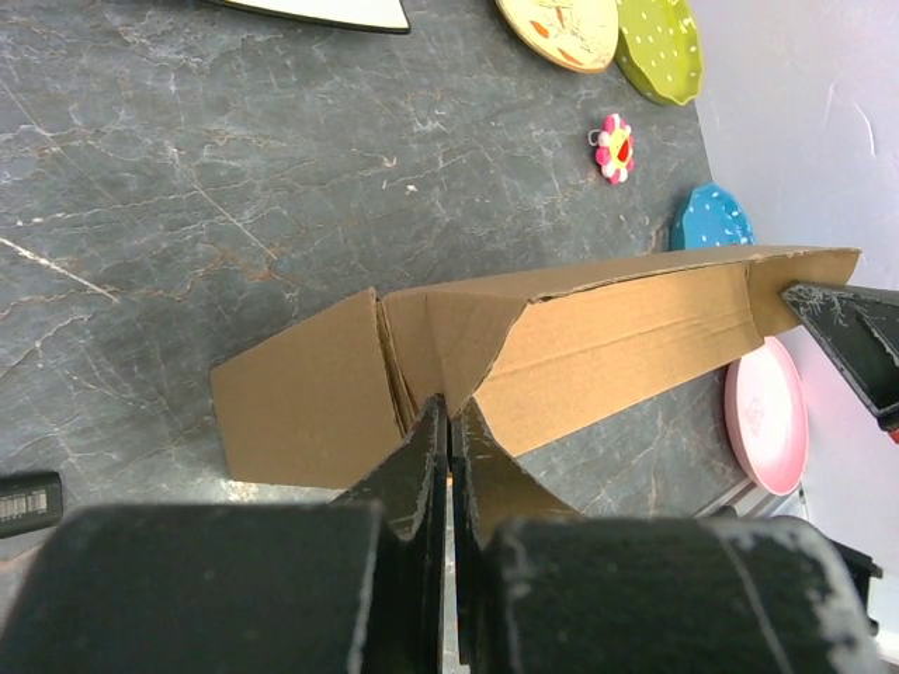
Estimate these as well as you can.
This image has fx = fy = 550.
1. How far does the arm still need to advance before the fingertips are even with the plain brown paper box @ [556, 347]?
1.8 inches
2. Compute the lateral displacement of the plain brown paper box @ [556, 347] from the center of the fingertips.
Right 1.5 inches
